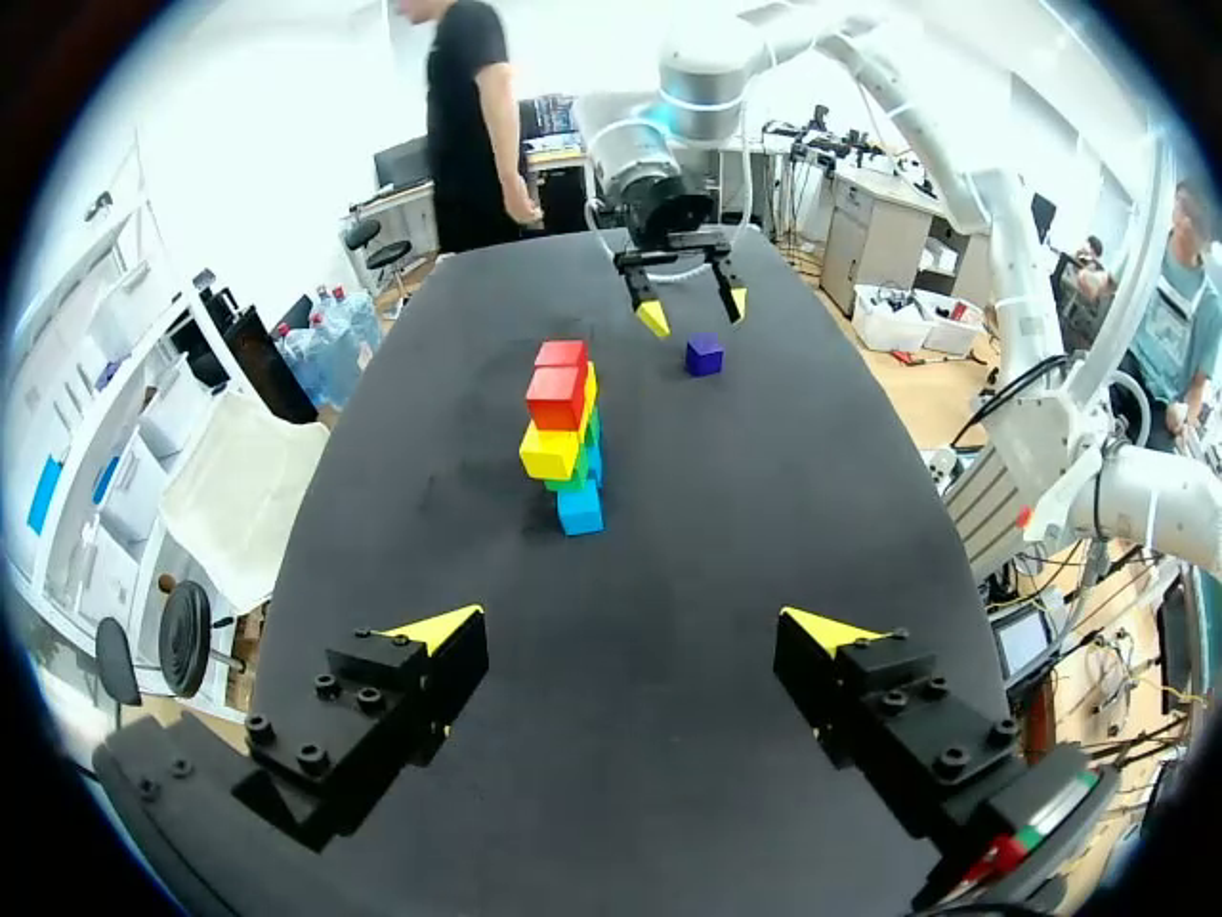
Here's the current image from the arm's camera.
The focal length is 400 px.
- When painting this scene from back to front, would the purple cube seen at (x=707, y=352) be painted before the yellow cube seen at (x=548, y=449)?
a) yes
b) no
- a) yes
- Flicking between left and right images of a stereo camera here, which would appear to jump less: the red cube seen at (x=558, y=386) or the purple cube seen at (x=707, y=352)?
a) the purple cube
b) the red cube
- a) the purple cube
